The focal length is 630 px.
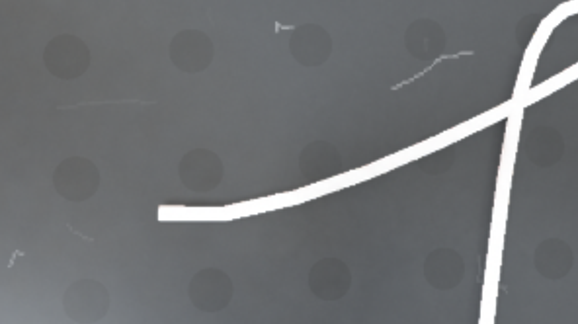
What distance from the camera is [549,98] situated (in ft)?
0.587

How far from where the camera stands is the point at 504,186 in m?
0.172

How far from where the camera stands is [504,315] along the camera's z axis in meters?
0.172

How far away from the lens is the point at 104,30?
0.176 meters

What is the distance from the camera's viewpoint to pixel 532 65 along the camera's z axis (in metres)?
0.176
